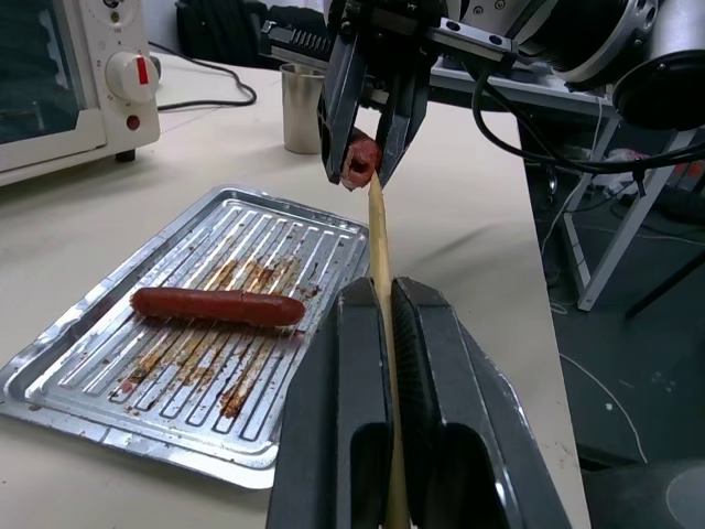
Operator: Which way does the stick at <398, 509> need to move relative to the camera to reach the sausage at <228, 305>, farther or closer?
Robot: Farther
Operator: is the stick at <398, 509> left or right of the sausage at <228, 305> in this picture?
Robot: Right
Operator: What should the robot do to move the grey metal cup at <302, 83> to where the stick at <398, 509> is? Give the distances along the camera's left/right, up/down and forward/back. Measure in m.
Robot: Right by 0.057 metres, down by 0.224 metres, back by 0.376 metres
Operator: On the screen, to get to the sausage at <228, 305>, which vertical direction does the stick at <398, 509> need to take?
Robot: Up
